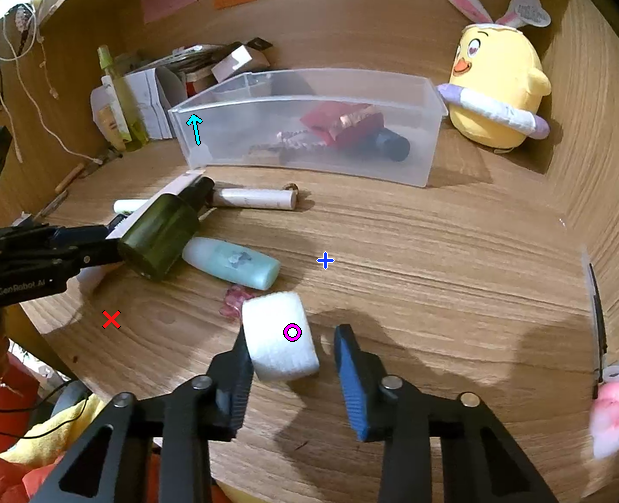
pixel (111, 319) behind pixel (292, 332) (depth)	47 mm
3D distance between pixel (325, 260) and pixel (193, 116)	197 mm
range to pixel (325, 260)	168 mm
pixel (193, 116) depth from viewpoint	223 mm
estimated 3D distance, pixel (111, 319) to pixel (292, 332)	143 mm
